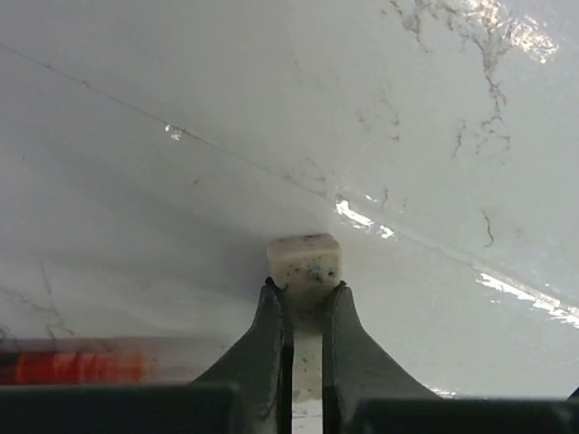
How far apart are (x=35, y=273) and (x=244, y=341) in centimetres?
7.7

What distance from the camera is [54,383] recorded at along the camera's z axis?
0.149 meters

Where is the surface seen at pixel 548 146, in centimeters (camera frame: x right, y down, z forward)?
(7.5, -2.0, 13.9)

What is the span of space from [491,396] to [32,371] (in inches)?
6.40

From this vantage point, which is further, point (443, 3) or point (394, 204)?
point (394, 204)

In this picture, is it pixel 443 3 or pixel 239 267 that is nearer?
pixel 443 3

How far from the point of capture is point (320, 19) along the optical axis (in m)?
0.121

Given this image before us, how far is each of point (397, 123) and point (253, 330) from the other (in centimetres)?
6.7

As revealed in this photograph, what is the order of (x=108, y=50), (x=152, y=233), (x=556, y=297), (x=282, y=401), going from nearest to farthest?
(x=282, y=401), (x=108, y=50), (x=152, y=233), (x=556, y=297)

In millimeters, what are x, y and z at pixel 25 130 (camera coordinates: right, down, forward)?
(-66, -22, 127)

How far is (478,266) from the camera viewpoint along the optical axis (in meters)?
0.155

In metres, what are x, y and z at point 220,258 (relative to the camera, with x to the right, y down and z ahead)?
(-0.020, 0.012, 0.146)

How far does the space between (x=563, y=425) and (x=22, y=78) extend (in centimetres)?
13.1

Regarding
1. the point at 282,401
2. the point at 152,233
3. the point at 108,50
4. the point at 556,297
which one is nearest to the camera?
the point at 282,401

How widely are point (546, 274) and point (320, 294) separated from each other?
3.07 inches

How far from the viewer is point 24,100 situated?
124 mm

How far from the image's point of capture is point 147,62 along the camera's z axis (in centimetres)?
12.2

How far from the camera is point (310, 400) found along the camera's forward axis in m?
0.161

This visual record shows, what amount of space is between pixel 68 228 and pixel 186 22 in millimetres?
64

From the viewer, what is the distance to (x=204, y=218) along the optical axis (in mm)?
141

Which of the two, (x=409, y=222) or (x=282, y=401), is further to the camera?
(x=409, y=222)

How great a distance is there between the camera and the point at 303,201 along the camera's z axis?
141 mm

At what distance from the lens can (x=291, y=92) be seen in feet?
0.419
